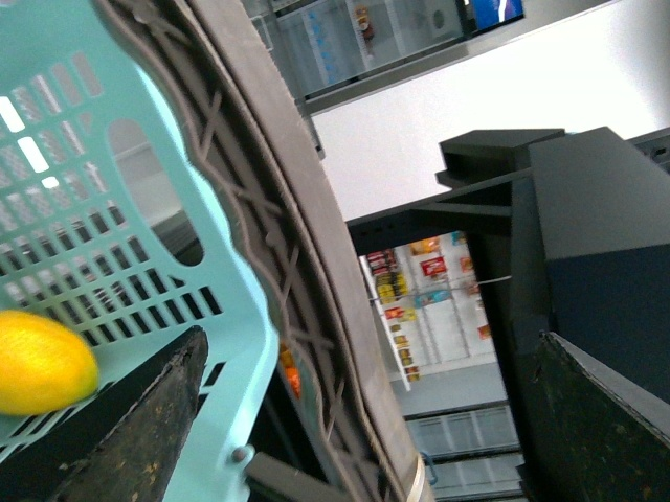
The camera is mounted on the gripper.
What is the depth value of pixel column 94, row 202? (Unit: cm) Round it. 28cm
does the lemon at column 37, row 366 exceed 10cm in distance from the camera Yep
How far back from the lens is pixel column 49, row 478? (Unit: cm) Round it. 6cm
